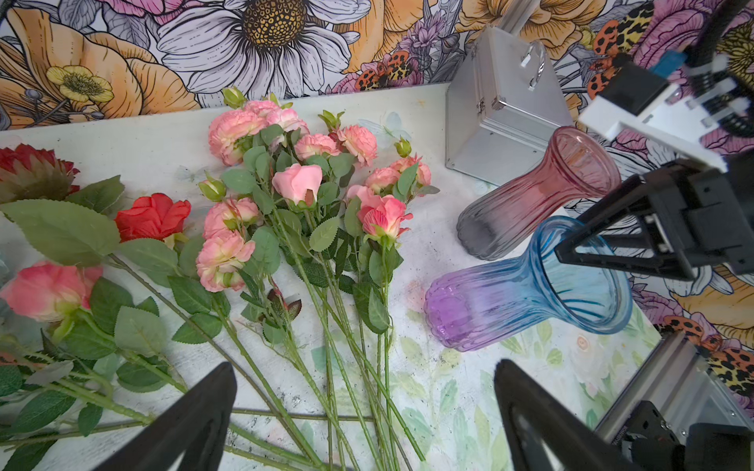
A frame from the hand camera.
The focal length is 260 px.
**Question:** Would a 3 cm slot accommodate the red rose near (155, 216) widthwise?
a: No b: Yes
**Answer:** a

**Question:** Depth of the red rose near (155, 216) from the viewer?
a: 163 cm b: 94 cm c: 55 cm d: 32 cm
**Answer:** d

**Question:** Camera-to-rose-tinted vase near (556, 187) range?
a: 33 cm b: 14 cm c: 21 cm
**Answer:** a

